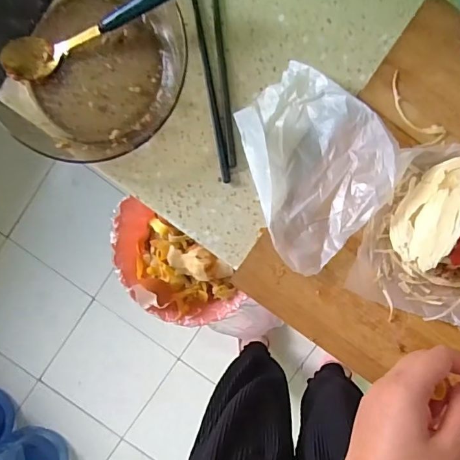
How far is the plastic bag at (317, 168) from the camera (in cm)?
40.4
